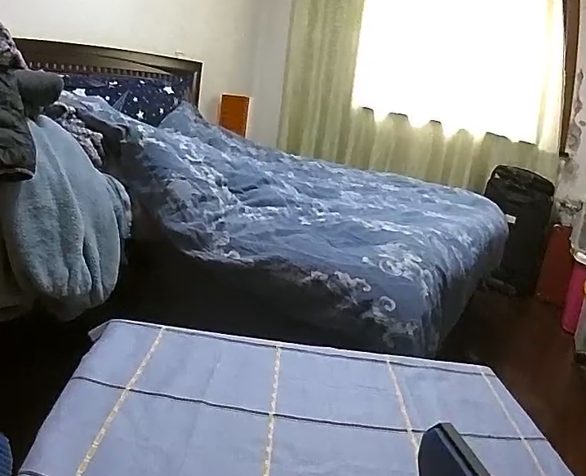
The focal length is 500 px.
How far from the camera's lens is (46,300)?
0.779 meters

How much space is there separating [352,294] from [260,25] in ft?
11.515

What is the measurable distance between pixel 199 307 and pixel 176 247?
0.429ft

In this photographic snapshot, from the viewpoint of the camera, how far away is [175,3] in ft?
9.765

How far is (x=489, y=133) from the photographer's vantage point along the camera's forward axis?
320.2 centimetres

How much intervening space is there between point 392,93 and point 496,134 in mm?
802

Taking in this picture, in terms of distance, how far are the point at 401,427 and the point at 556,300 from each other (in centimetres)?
276.1

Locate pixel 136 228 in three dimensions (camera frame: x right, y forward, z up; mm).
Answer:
(-336, 1045, 24)

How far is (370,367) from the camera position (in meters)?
0.669

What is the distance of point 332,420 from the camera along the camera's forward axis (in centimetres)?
52.8

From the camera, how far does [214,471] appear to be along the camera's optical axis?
16.09 inches

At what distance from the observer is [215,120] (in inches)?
142.77

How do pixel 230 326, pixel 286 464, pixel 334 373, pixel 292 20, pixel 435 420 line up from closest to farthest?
1. pixel 286 464
2. pixel 435 420
3. pixel 334 373
4. pixel 230 326
5. pixel 292 20

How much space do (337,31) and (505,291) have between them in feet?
7.222

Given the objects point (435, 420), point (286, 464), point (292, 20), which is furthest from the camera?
point (292, 20)

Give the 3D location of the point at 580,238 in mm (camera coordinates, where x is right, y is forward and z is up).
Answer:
(1601, 2440, 33)

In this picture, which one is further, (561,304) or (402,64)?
(402,64)

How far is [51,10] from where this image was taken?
219.8 cm

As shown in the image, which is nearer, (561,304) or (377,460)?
(377,460)

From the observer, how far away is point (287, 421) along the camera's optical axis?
51.0cm

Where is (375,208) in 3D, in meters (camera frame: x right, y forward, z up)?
(0.242, 1.447, 0.087)

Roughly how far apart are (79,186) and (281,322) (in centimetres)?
46.0

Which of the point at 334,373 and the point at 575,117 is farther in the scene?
the point at 575,117
